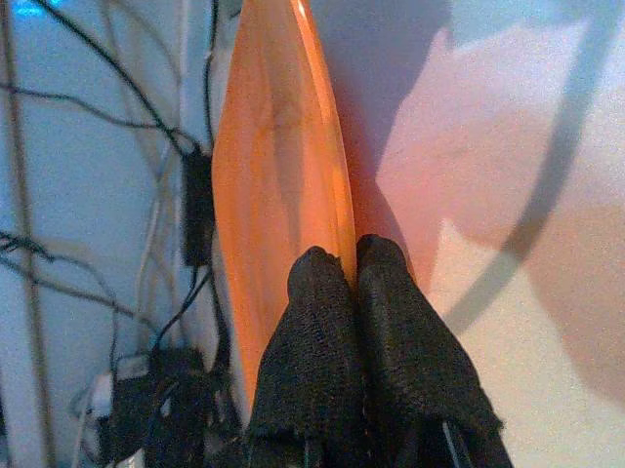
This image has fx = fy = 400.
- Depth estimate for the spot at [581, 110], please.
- 81 mm
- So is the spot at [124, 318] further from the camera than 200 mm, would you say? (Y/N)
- Y
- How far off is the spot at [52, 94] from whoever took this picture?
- 388 mm
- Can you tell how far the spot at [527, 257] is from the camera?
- 92 mm
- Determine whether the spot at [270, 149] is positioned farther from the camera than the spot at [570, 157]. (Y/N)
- Y
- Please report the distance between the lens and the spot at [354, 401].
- 60 mm
